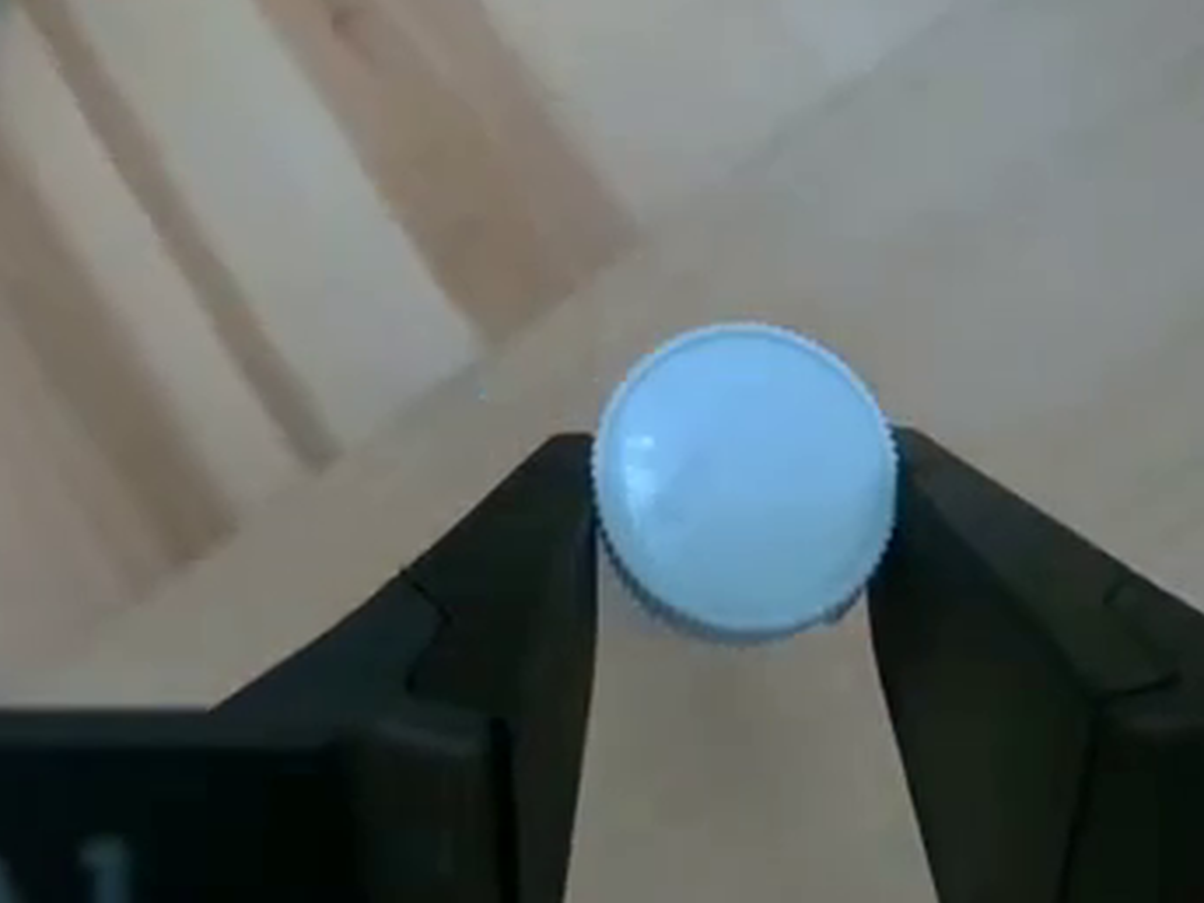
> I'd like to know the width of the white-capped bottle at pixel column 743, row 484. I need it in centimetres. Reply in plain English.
In reality, the white-capped bottle at pixel column 743, row 484 is 2.5cm wide.
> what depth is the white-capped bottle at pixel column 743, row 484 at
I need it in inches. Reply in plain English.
The distance from the camera to the white-capped bottle at pixel column 743, row 484 is 3.7in.
